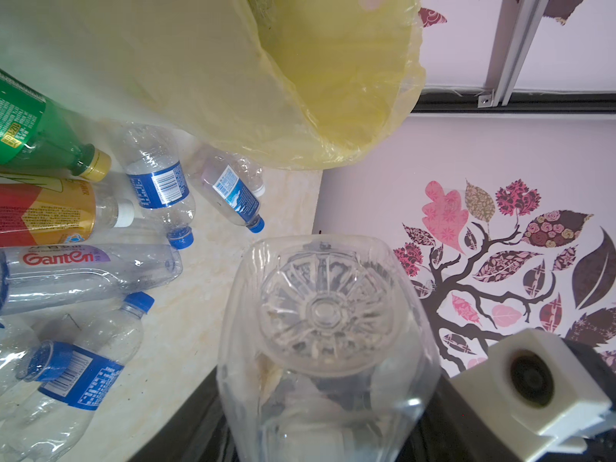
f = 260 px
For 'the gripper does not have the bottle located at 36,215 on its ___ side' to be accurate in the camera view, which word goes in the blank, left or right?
right
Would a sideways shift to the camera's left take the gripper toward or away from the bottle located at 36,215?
toward
